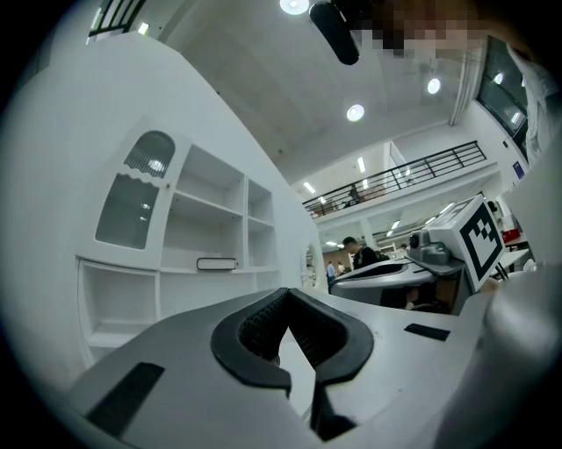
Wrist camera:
- How far away does the point at (379, 184) sit from the point where this was shot?
(1) 23 feet
(2) 12 feet
- 2
- Answer this for the image: the point at (176, 261) closer to the camera than the point at (214, 134)?
(1) Yes
(2) No
- 1
- the point at (322, 260) vs the book at (217, 264), which is further away
(1) the point at (322, 260)
(2) the book at (217, 264)
- 1
- What's the distance to the point at (275, 247) from the camera position? No need to be exact.
- 3 feet
- Along the viewing direction, how far away is the point at (388, 150)?
(1) 13 feet
(2) 8 feet
(3) 22 feet
(4) 5 feet
- 1
- For this image, determine the depth of the point at (360, 196).
(1) 18 feet
(2) 13 feet
- 2
- Straight-line distance, the point at (214, 134) to the book at (217, 264)?
(1) 2 feet
(2) 4 feet
- 2
- I need the actual distance from the point at (322, 260) to the point at (379, 184), not the on-screen one.
(1) 11 feet
(2) 15 feet
- 1
